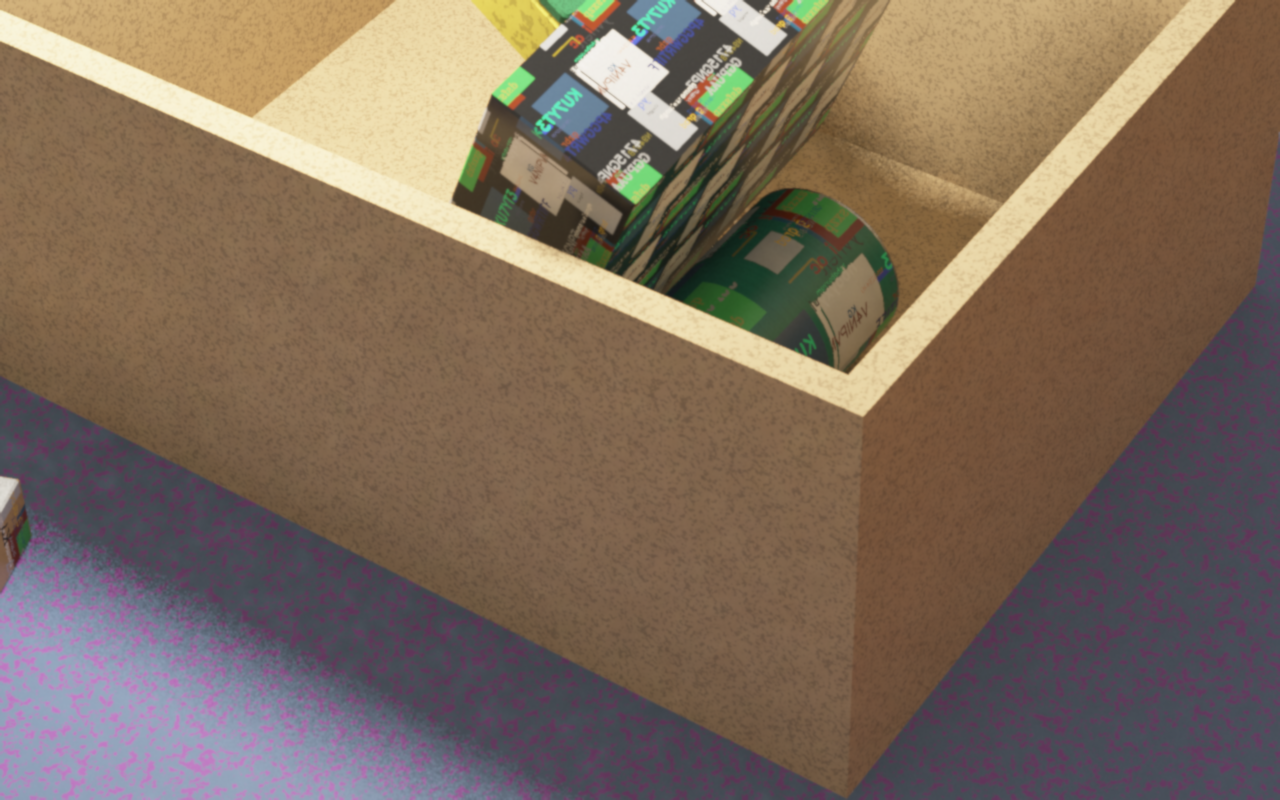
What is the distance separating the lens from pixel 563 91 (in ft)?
2.989

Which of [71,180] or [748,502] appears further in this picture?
[71,180]

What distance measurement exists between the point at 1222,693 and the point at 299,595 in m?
0.315

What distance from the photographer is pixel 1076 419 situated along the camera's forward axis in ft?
3.360

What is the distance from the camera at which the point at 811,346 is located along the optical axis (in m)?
1.053

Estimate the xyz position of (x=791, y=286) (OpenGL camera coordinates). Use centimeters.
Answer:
(5.3, 4.0, -105.5)

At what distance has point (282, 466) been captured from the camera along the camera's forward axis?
1050 mm

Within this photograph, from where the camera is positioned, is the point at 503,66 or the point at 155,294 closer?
the point at 155,294

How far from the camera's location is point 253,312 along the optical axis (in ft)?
3.291

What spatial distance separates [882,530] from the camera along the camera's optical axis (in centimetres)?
90.4

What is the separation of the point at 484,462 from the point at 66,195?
7.00 inches

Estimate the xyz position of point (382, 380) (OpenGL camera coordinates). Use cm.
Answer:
(-8.4, 0.6, -98.3)

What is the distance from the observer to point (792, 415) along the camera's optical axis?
873 mm

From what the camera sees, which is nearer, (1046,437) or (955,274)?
(955,274)

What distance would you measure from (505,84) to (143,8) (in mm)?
286

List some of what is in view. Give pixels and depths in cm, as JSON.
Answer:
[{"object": "box", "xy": [657, 124], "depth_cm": 91.4}]

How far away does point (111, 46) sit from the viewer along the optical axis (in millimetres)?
1137

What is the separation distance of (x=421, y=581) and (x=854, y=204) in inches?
10.09
